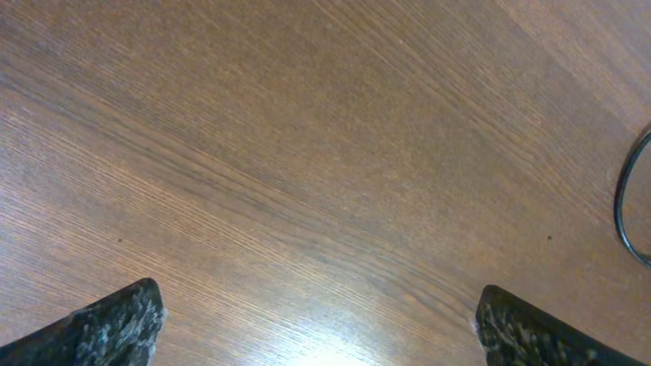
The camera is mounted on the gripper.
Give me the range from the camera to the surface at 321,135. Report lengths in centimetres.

Estimated at 26.7 cm.

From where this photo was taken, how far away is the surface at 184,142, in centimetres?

That's 24.0 cm.

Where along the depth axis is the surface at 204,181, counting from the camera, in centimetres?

That's 24.7 cm.

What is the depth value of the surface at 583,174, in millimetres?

Roughly 345 mm from the viewpoint.

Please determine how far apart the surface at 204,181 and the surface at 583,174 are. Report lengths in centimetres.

About 37.5 cm apart.

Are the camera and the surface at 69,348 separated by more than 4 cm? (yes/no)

yes

